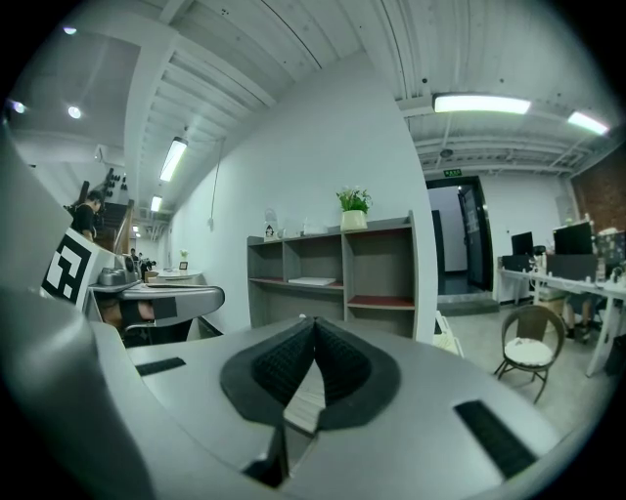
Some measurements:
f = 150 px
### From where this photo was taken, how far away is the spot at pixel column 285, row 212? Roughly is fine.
About 0.88 m.

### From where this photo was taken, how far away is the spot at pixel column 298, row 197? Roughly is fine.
About 0.83 m.

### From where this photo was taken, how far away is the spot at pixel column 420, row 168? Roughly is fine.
About 0.51 m.

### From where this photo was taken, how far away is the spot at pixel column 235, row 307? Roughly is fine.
About 1.17 m.

